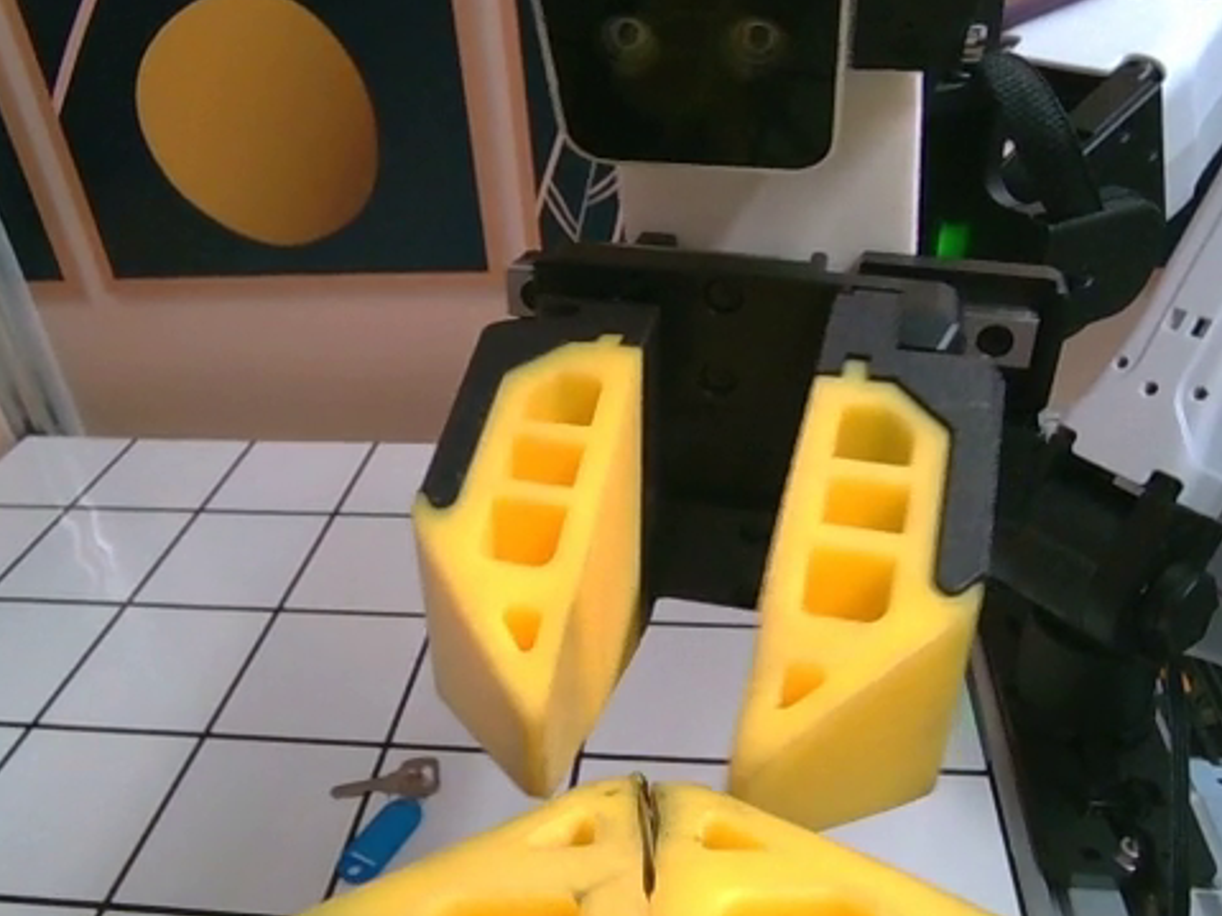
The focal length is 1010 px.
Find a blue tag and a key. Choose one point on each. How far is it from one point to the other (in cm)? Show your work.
Blue tag: pixel (383, 835), depth: about 46.9 cm
Key: pixel (412, 782), depth: about 49.6 cm
Gap across the image: about 1.9 cm
Depth gap = 49.6 - 46.9 = 2.7 cm
Total distance = sqrt(gap across the image^2 + depth gap^2) = sqrt(1.9^2 + 2.7^2) = 3.3 cm
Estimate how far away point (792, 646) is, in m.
0.119
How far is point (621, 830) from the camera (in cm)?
8.0
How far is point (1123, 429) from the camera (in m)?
0.414
